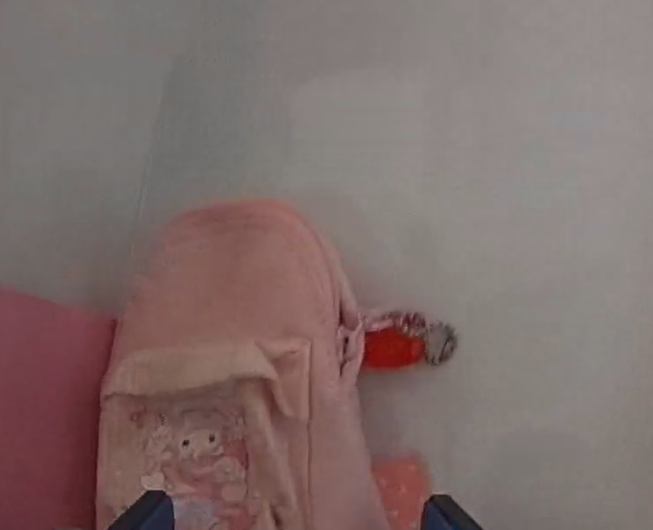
How far is the red charm near [399, 345] from me, looking through this camera in centimeters? Just the number.
19.3

Can you tell how far the surface at [210, 125] is from the camera in centimeters? Just the number.
24.7

Okay, the surface at [338, 38] versus the surface at [2, 155]: which one's closer to the camera?
surface at [2, 155]

Compute the norm of the vector from the surface at [502, 91] to the surface at [2, 155]. [centimeters] Just the number.
16.1

How far into the scene is the surface at [502, 91], counting from the camera in centimeters? Just the number.
20.7

Depth of the surface at [381, 272] from the viewer in centimeters? Just the number.
20.5

What depth does the camera see the surface at [229, 234] at in centimeters? Just the number.
19.9

Report the depth value at the surface at [269, 265]. [centimeters] Just the number.
18.9

